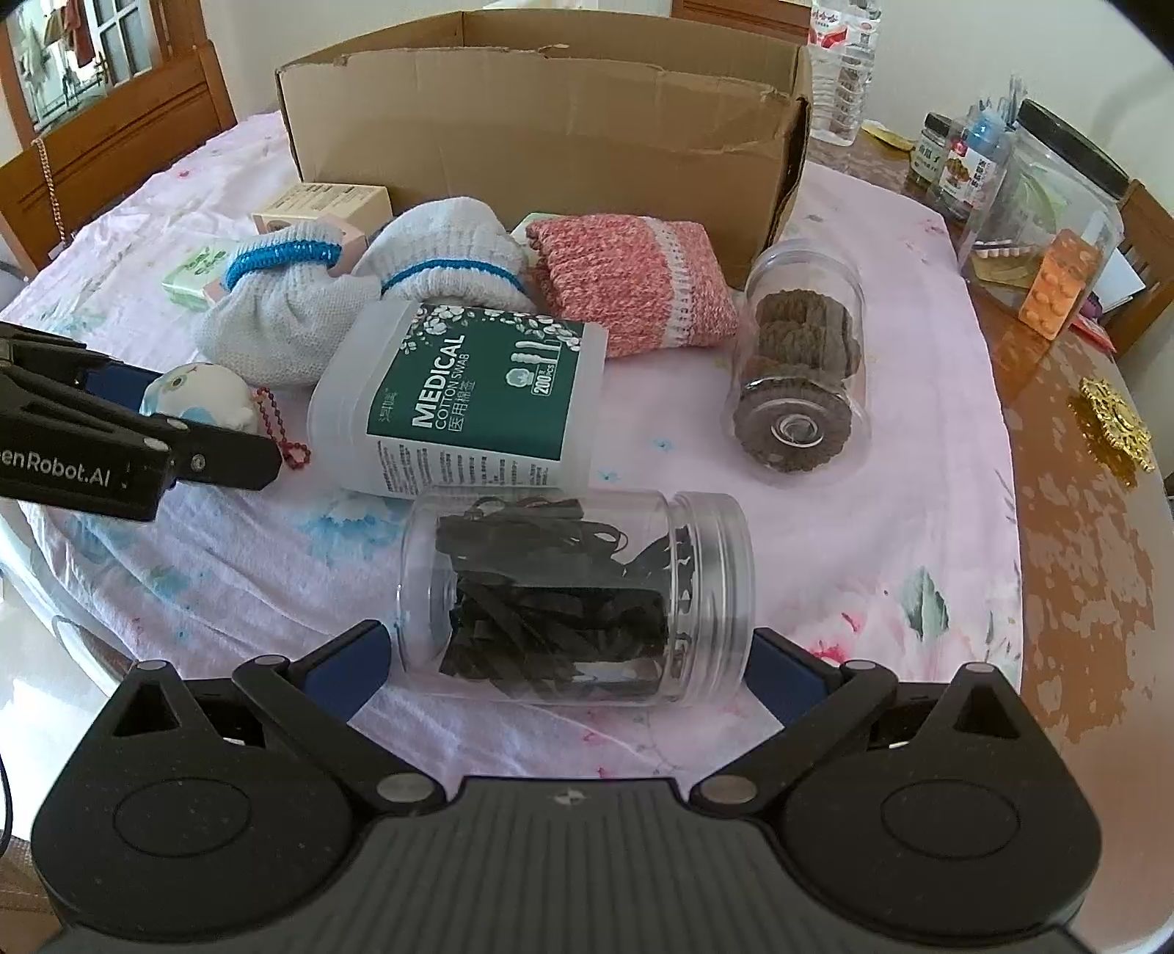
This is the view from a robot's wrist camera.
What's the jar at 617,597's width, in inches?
Measured across, the jar at 617,597 comes to 2.0 inches.
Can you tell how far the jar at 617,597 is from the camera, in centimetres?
The depth of the jar at 617,597 is 11.5 centimetres.
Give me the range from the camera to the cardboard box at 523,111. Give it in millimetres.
Seen from the camera, the cardboard box at 523,111 lies at a depth of 200 millimetres.
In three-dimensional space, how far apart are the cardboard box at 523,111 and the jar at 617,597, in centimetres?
From the cardboard box at 523,111 to the jar at 617,597 it is 21.7 centimetres.
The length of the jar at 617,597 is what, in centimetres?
The longest side of the jar at 617,597 is approximately 7.8 centimetres.
